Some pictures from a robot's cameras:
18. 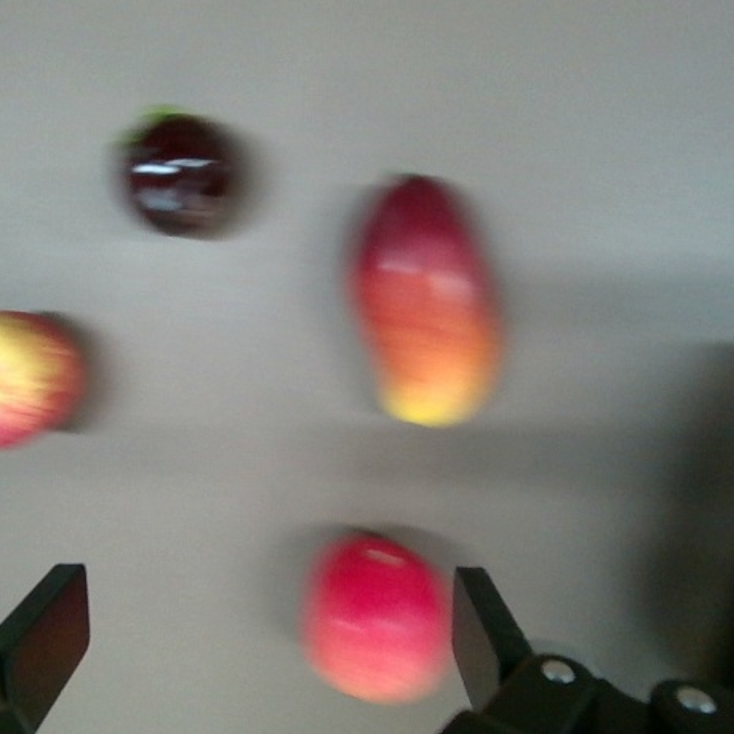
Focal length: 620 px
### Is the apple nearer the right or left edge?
left

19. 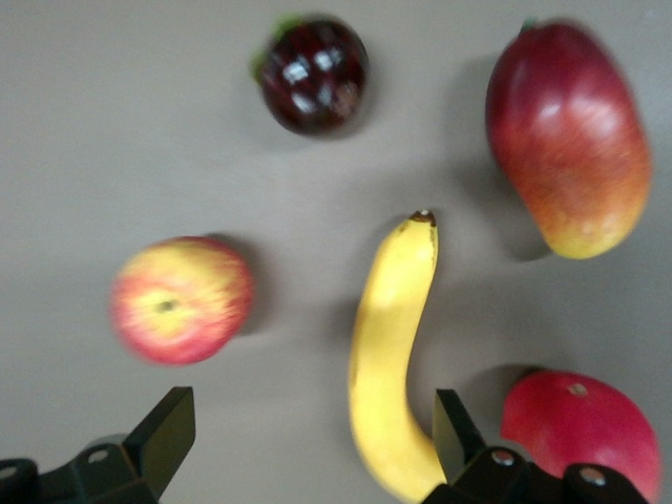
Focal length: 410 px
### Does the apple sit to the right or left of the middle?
left

